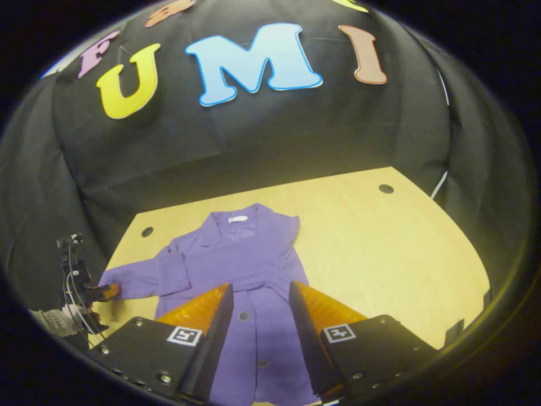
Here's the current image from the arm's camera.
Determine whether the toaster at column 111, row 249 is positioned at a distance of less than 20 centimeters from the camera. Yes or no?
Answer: not in the image
